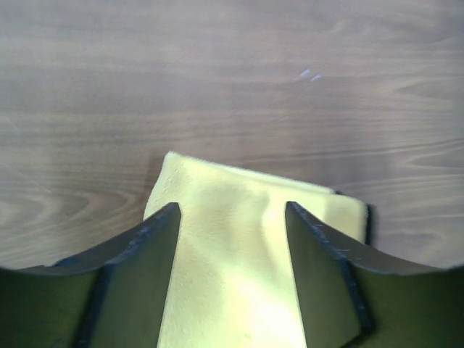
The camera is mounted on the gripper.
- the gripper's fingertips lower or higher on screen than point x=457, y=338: Higher.
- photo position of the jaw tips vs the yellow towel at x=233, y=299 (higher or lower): Higher.
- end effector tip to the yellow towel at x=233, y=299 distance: 0.069 m.
